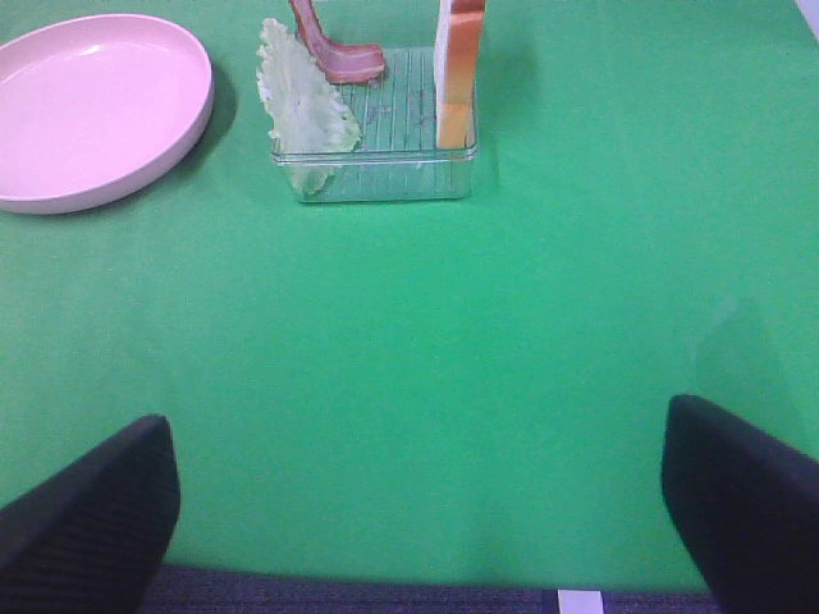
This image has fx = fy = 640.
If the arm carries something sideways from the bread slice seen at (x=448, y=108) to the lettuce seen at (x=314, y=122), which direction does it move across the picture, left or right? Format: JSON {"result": "left"}
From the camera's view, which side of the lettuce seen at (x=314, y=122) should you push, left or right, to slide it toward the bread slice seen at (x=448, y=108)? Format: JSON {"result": "left"}
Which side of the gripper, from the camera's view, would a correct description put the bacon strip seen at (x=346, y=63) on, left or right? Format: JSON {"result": "left"}
